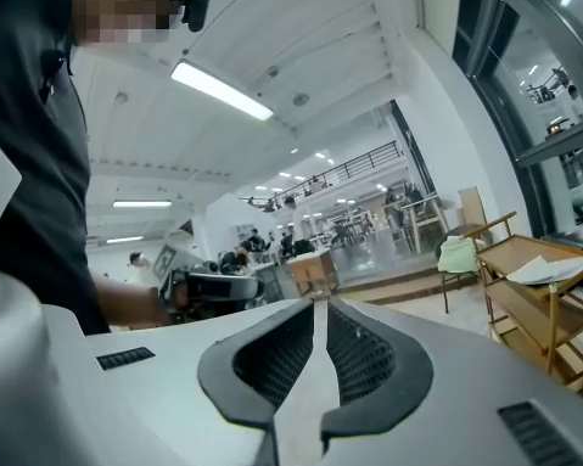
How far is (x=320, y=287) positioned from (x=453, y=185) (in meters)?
2.368

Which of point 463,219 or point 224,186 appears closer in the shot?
point 463,219

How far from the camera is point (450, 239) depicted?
1.360 m

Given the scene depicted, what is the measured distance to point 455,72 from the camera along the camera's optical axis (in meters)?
0.770

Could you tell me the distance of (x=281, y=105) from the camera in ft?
7.165

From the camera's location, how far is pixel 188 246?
4.805m

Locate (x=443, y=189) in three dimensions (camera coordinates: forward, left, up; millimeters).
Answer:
(2246, -2379, 642)

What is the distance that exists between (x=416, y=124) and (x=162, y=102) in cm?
352.3

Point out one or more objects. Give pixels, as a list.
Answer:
- white slippers (549, 267)

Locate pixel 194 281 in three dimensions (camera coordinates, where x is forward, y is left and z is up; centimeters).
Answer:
(23.8, 13.1, -6.7)

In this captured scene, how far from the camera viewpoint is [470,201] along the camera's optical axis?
133.9 centimetres

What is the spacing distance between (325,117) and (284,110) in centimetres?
69.0

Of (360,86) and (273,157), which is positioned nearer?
(360,86)

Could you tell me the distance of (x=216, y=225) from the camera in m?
4.344

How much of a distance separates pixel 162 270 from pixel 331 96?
289.1 cm

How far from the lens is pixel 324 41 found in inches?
49.32

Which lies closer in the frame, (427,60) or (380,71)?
(427,60)

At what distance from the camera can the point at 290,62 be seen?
148.6 cm
